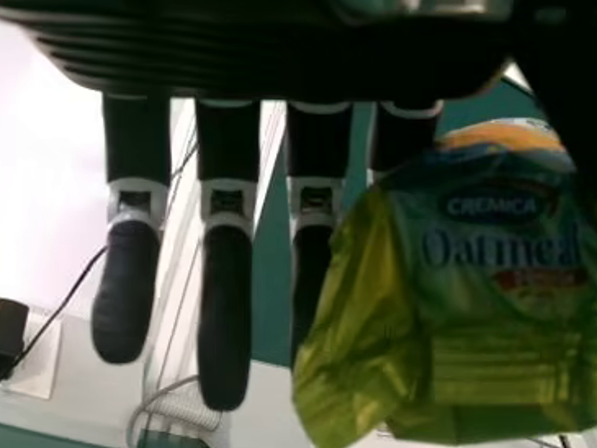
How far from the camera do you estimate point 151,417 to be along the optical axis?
499 mm

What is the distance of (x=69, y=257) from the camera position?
532mm

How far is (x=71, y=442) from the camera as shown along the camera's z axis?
17.12 inches

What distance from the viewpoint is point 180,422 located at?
524 mm

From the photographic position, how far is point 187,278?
0.580 meters

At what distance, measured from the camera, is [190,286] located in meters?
0.580

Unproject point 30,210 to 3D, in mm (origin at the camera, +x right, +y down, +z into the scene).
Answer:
(-233, -12, 520)

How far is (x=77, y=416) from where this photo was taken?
1.444 feet

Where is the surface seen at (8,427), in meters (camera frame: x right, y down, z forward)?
(-0.210, 0.148, 0.415)

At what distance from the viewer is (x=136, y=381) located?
497 millimetres

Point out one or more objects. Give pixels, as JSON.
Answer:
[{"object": "packet", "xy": [501, 327]}]
